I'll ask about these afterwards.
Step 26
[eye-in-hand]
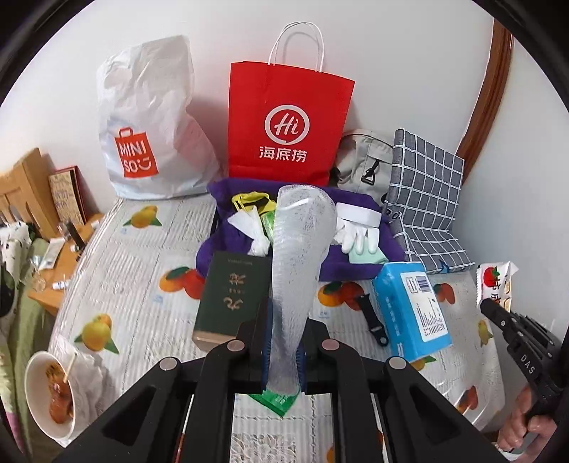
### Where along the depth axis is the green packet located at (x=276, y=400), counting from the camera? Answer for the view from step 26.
about 21.6 centimetres

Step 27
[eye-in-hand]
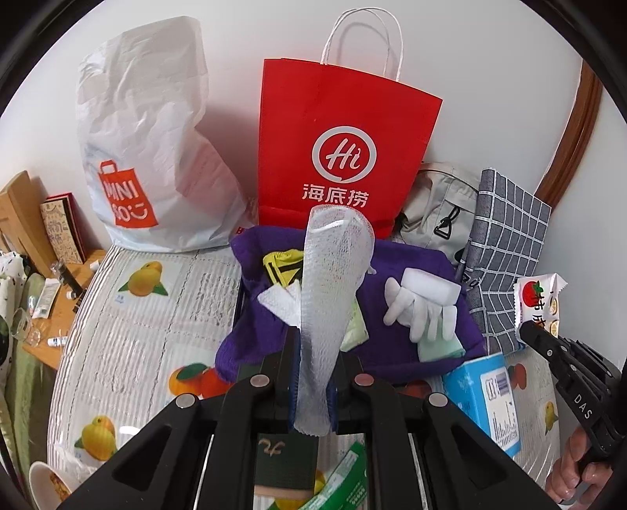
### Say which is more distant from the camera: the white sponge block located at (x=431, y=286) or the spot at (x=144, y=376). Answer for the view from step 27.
the white sponge block located at (x=431, y=286)

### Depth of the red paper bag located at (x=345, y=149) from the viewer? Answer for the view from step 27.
about 27.8 centimetres

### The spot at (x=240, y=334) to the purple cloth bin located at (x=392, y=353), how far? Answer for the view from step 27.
about 19.1 centimetres

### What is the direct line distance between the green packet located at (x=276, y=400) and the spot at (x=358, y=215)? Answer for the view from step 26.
about 32.4 centimetres

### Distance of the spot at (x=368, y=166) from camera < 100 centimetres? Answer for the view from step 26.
yes

